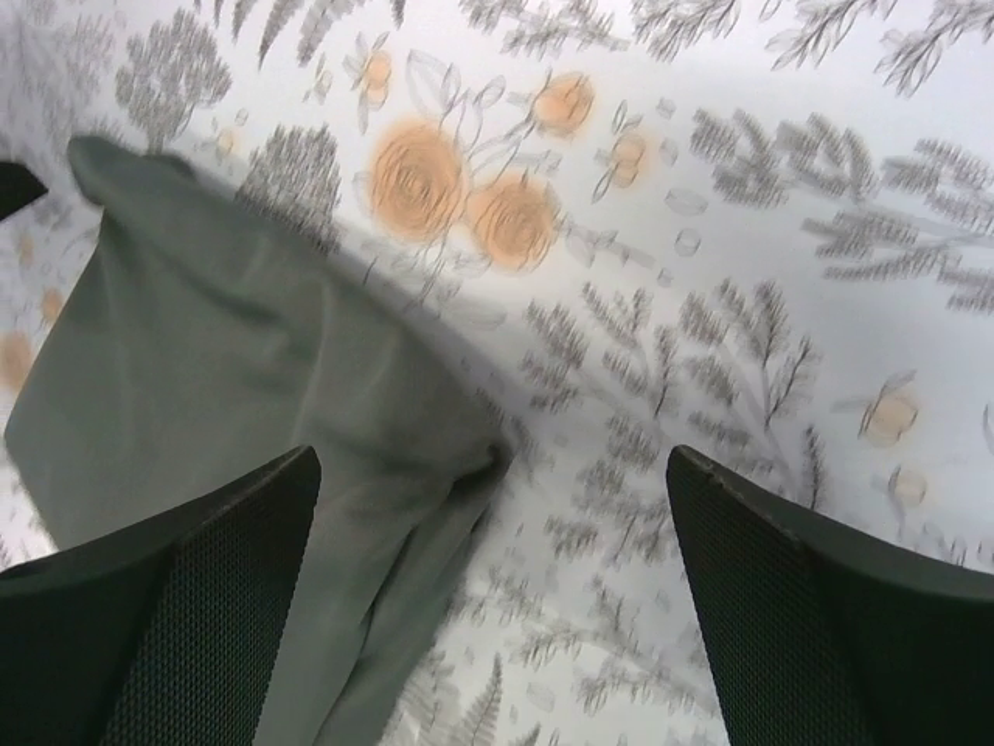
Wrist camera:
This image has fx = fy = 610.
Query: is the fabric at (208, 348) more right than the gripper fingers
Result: No
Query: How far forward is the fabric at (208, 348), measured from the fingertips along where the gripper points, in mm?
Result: 83
